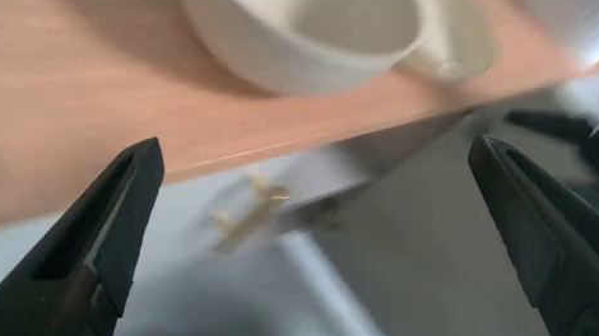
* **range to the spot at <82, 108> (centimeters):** 18.8
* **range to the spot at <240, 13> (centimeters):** 18.9
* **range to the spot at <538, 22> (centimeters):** 54.6
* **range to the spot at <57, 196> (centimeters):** 16.3
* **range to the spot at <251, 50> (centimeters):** 20.5
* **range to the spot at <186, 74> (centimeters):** 22.8
